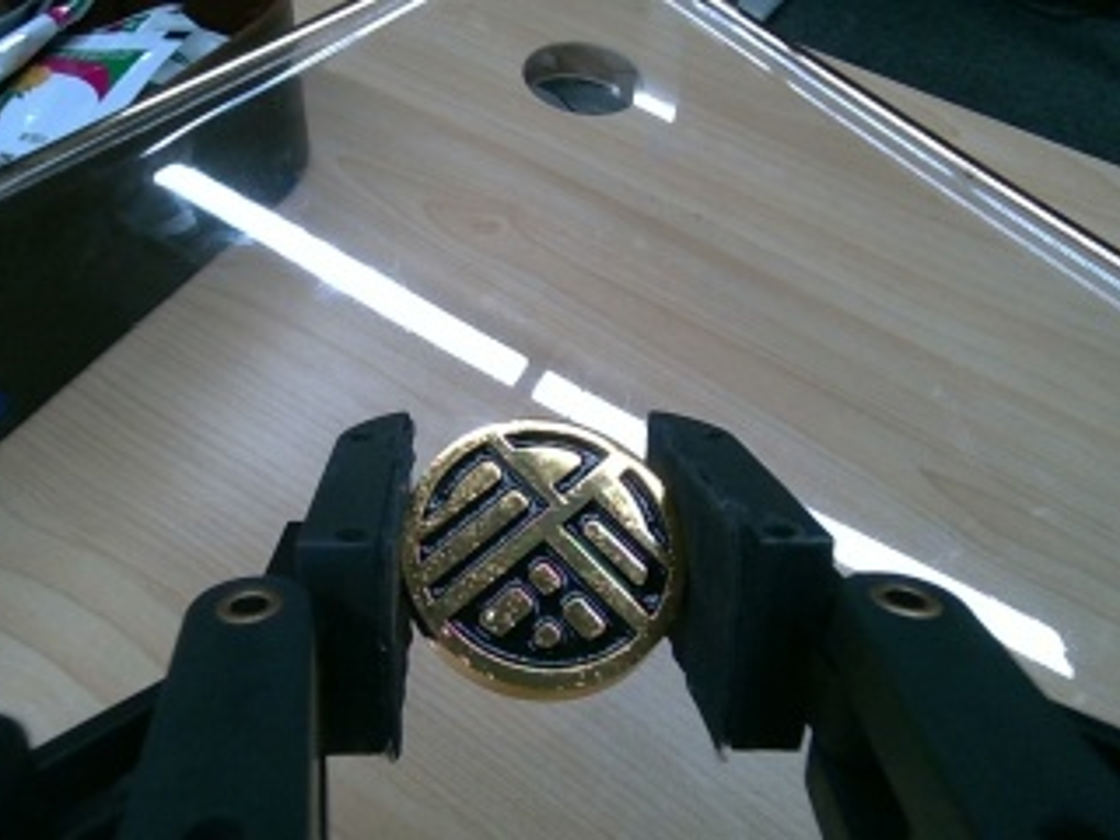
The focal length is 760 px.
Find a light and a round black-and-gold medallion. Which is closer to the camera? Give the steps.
Light: at (337, 271), depth: about 25.1 cm
Round black-and-gold medallion: at (540, 561), depth: about 8.6 cm
Comparison: 8.6 < 25.1
Closer: round black-and-gold medallion
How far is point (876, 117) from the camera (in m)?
0.314
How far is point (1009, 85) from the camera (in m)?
1.479
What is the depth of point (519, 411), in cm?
22.7
